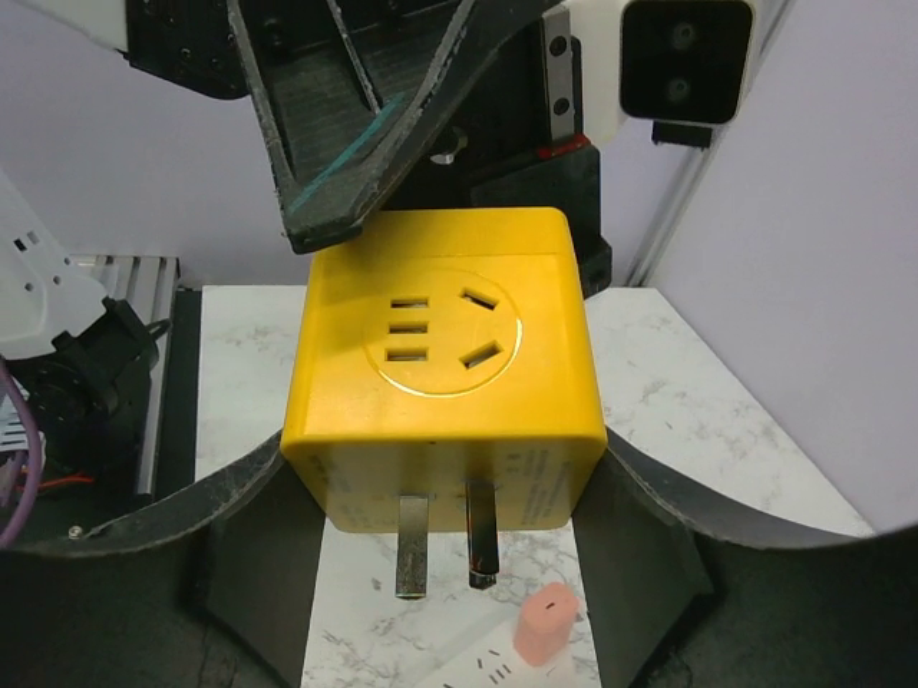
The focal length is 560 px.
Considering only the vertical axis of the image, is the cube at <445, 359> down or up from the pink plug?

up

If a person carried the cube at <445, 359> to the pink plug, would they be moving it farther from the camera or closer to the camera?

farther

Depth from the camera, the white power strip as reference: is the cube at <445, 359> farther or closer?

closer

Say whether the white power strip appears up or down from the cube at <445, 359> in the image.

down

